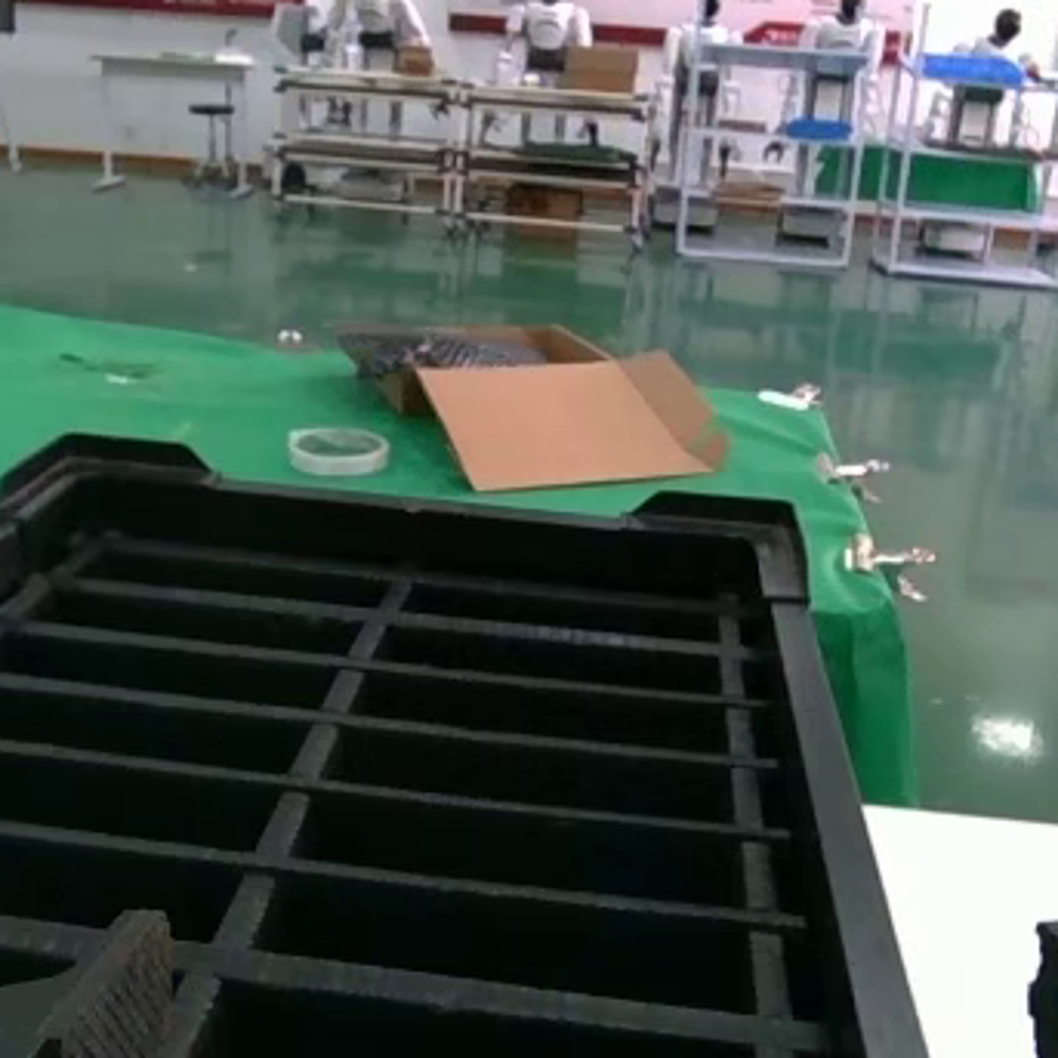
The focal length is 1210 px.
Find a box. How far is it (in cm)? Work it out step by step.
Location: (578, 421)
Endpoints: (396, 408), (710, 408)
Size in the image = 710 − 396 = 314 px
True size ≈ 27.4 cm
Depth = focal length × true size / size in the image = 1210 × 27.4 / 314 = 105.6 cm
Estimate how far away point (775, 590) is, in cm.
49.1
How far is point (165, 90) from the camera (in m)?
6.542
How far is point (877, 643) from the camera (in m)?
0.777
